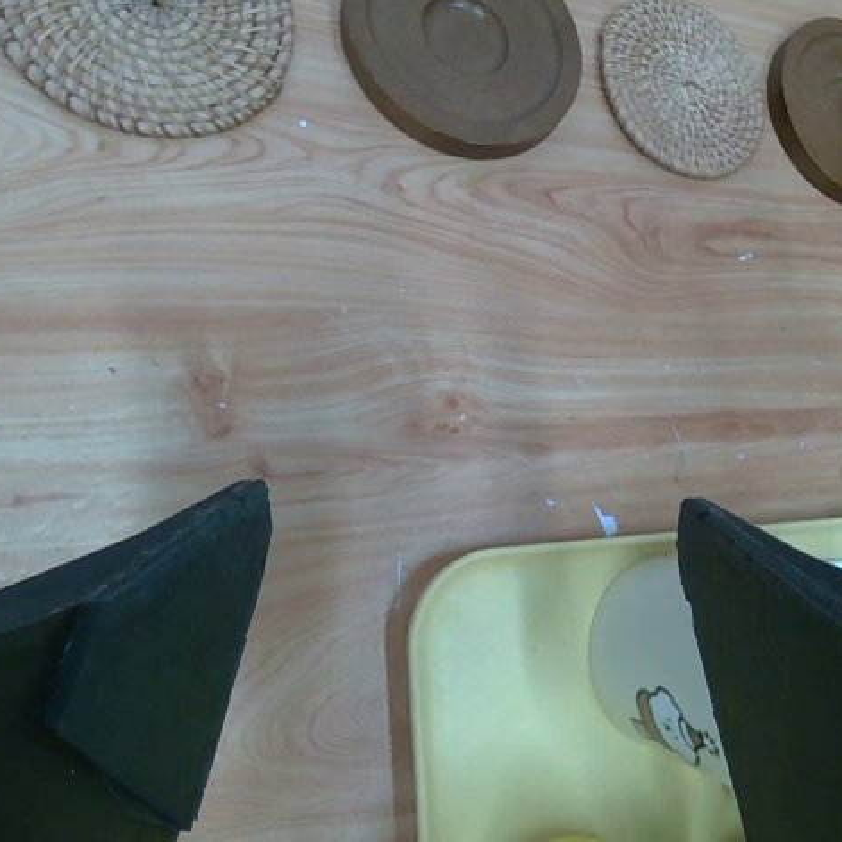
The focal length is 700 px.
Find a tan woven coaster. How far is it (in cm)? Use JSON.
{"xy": [151, 59], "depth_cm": 25.7}
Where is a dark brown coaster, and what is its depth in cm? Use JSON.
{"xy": [476, 72], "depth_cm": 30.4}
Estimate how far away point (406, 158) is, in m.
0.293
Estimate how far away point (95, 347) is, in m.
0.239
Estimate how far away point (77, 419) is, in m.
0.233
